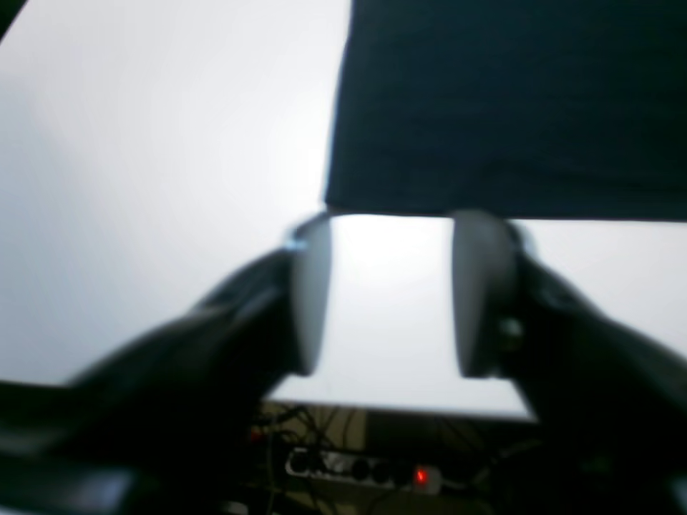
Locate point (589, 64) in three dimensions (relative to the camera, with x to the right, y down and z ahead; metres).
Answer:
(0.177, -0.140, 0.258)

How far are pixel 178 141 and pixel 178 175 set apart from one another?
2.8 cm

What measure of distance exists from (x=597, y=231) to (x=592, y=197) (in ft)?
0.075

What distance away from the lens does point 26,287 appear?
0.258 meters

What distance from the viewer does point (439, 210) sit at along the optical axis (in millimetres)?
233

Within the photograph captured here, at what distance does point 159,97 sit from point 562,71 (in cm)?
29.1

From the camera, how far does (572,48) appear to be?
0.266 meters

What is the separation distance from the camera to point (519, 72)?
264 mm

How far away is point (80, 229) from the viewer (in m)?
0.268

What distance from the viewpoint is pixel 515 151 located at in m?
0.240

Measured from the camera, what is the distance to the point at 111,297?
0.246m

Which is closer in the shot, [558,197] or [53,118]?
[558,197]

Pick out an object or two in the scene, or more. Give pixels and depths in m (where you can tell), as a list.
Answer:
- T-shirt (575,107): 0.246 m
- white table (110,179): 0.279 m
- power strip (367,472)

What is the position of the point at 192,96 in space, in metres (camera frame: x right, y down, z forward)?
(-0.106, -0.116, 0.298)

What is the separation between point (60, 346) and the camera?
9.42 inches

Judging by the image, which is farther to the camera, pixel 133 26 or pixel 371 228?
pixel 133 26

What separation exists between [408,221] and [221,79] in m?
0.181
